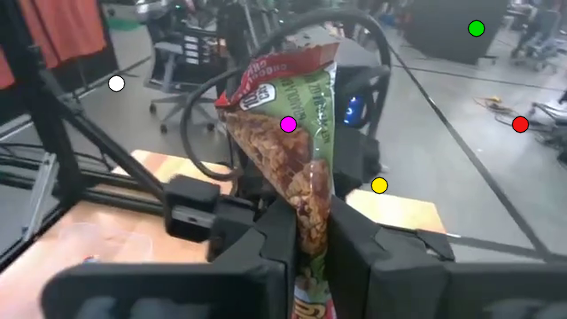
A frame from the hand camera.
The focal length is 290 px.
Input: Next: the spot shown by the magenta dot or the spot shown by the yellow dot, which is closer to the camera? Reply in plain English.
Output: The spot shown by the magenta dot is in front.
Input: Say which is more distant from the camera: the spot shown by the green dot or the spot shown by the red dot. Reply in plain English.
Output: Farther: the spot shown by the green dot
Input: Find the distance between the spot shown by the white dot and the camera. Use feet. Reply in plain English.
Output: Maybe 9.8 ft.
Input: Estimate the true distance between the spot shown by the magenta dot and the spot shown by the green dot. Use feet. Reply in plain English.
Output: Looks like 17.2 ft.
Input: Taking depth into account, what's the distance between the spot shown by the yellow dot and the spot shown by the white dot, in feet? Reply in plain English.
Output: About 9.2 ft, straight-line.
